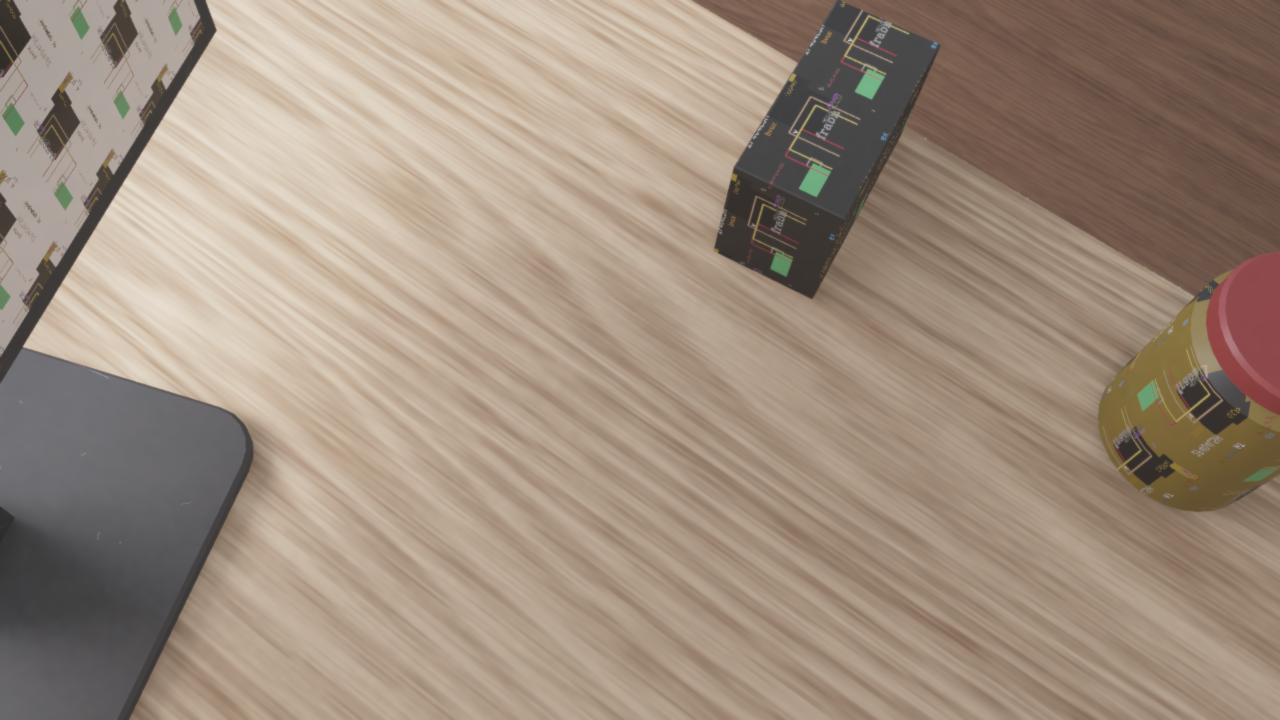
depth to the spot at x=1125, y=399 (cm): 58.6
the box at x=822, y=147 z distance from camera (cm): 58.9
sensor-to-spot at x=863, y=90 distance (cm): 60.7
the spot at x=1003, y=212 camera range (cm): 67.9
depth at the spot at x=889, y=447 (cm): 60.7
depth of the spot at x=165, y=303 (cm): 61.4
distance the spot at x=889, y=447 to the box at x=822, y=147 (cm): 16.0
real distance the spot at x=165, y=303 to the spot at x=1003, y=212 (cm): 47.4
